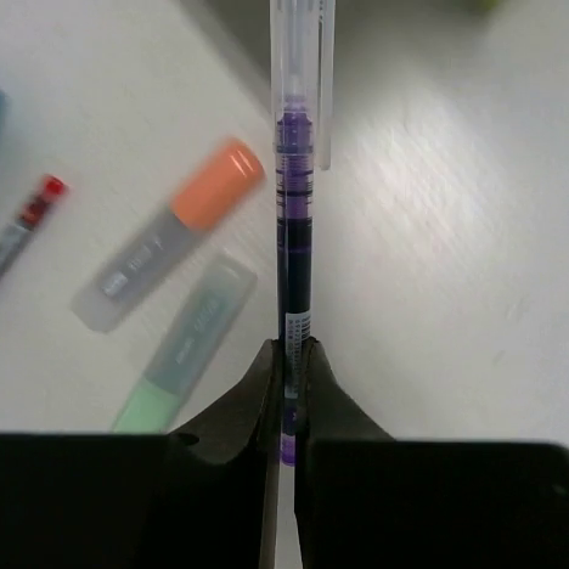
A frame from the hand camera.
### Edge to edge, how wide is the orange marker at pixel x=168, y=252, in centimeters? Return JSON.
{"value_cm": 2.5}

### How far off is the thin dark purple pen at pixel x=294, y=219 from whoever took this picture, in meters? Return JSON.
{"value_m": 0.118}

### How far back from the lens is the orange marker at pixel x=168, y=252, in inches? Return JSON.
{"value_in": 9.1}

